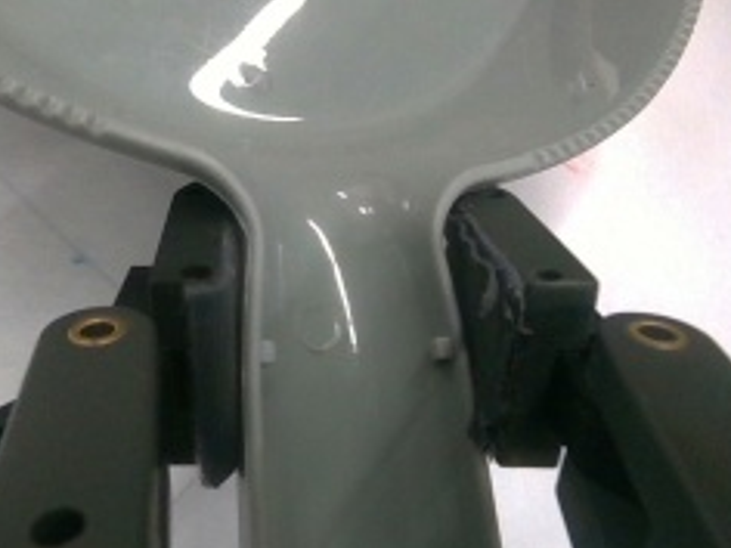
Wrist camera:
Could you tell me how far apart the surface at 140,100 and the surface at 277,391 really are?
58 millimeters
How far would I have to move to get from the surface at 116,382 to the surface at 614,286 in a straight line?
157 millimeters
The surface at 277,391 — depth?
83 millimeters
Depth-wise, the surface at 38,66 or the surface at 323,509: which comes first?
The surface at 323,509
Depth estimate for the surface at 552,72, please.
127 millimeters
